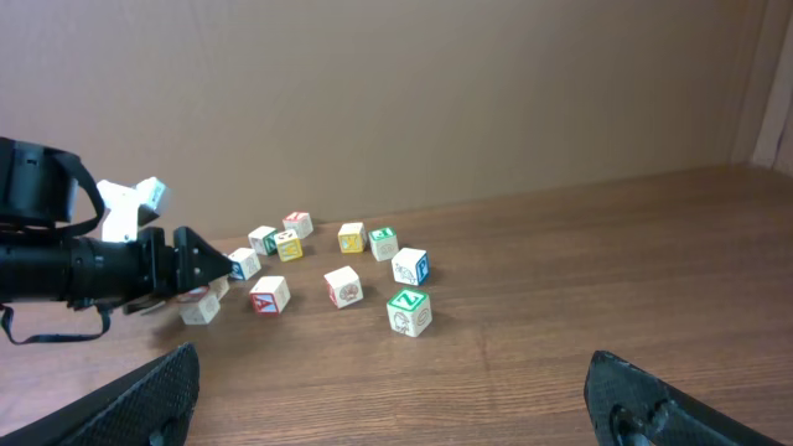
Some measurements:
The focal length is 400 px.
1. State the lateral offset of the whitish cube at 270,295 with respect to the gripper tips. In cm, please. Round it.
It comes to 13 centimeters to the left.
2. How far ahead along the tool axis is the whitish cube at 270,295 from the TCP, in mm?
Something like 286 millimeters.
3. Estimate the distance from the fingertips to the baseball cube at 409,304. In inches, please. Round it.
About 11 inches straight-line.
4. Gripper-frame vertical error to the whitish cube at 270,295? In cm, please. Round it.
The gripper should go 18 centimeters down.
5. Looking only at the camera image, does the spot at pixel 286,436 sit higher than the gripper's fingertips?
No.
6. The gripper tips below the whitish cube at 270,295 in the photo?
Yes.
